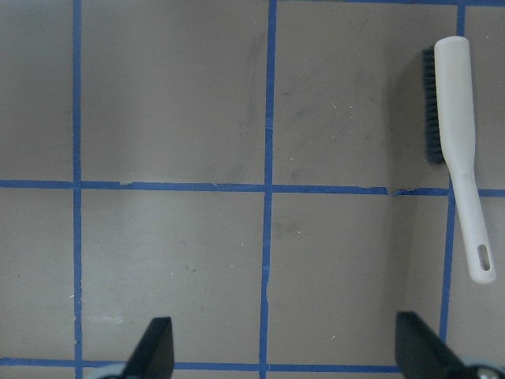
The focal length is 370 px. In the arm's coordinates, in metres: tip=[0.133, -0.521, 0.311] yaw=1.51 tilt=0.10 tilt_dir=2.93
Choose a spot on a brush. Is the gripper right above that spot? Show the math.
Brush: at (458, 141)
Going straight down, the gripper lands at: (262, 234)
Gap right in the image ≈ 0.221 m
Gap up in the image ≈ 0.108 m
Image right, in the arm's axes = (cos(yaw), sin(yaw)) = (cos(1.51), sin(1.51)) = (0.061, 0.998)
Image up, in the arm's axes = (-sin(yaw), cos(yaw)) = (-0.998, 0.061)
Move = gap right × image right + gap up × image up = 0.221 × (0.061, 0.998) + 0.108 × (-0.998, 0.061) = (-0.094, 0.227) m
New position = tip + move = (0.133, -0.521) + (-0.094, 0.227) = (0.039, -0.294) m
Length of the move = √((-0.094)² + 0.227²) = 0.246 m
Lined up (within 0.02 m)? 0.246 ≥ 0.02, so no
